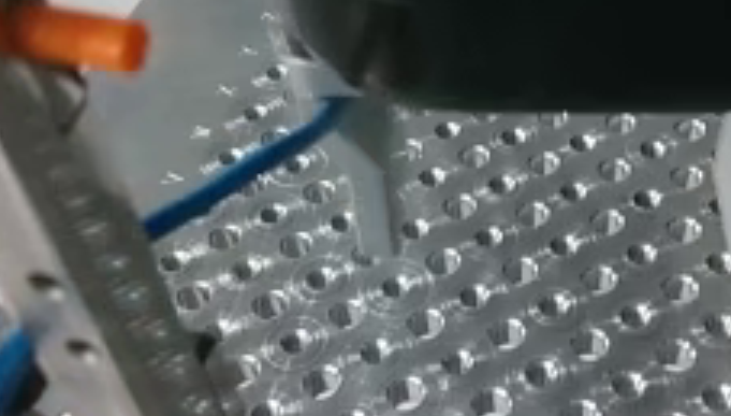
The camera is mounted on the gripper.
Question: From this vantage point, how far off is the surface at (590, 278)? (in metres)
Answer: 0.241 metres

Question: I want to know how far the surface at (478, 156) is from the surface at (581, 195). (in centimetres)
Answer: 3.3 centimetres

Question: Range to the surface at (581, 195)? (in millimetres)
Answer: 263 millimetres

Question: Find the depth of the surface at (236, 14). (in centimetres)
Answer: 34.1 centimetres

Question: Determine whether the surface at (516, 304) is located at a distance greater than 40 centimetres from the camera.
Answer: no

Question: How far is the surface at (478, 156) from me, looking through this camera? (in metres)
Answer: 0.279 metres

